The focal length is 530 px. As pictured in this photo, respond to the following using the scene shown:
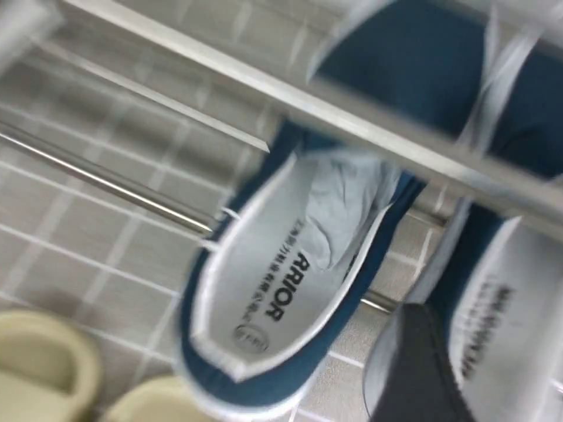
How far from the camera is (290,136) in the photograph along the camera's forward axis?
0.811 feet

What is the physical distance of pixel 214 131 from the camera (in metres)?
0.41

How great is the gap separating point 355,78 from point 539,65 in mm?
88

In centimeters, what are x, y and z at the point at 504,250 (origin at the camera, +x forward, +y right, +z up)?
(23.2, 9.9, -1.8)

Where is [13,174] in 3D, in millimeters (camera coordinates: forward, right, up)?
(391, -190, 26)

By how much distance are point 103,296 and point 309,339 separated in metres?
0.19

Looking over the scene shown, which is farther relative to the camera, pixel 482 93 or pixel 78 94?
pixel 78 94

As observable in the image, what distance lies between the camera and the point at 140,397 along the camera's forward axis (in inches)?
12.43

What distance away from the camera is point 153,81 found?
425mm

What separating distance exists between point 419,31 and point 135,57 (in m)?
0.25

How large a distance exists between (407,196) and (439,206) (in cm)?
16.0

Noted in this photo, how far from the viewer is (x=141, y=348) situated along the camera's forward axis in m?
0.35

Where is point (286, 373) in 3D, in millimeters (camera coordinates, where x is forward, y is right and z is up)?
(227, 2, -69)

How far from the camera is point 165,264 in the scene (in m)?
0.37

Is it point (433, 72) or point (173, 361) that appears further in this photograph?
point (173, 361)

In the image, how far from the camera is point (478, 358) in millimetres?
225

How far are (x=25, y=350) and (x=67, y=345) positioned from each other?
0.089 feet

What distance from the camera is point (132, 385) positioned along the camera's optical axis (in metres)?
0.34

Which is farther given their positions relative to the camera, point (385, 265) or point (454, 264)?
point (385, 265)

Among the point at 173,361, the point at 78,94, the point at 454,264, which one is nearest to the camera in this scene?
the point at 454,264

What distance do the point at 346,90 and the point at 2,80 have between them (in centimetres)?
29.7

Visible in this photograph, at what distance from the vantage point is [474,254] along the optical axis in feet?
0.70

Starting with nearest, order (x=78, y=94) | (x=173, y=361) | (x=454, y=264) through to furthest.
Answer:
1. (x=454, y=264)
2. (x=173, y=361)
3. (x=78, y=94)
